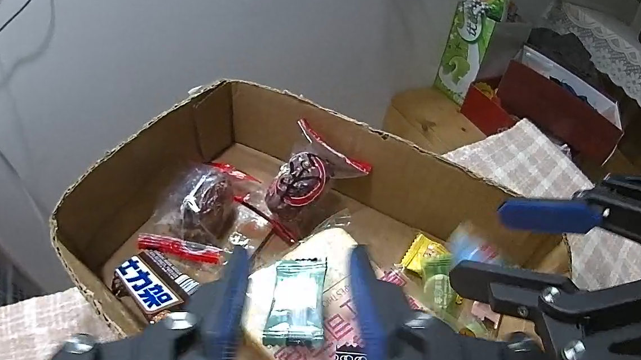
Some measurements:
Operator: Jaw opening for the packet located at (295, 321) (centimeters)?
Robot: Best guess: 2.1 cm.
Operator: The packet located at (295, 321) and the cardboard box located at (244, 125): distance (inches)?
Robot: Around 6.4 in.
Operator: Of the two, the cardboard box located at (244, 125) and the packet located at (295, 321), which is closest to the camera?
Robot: Should be the packet.
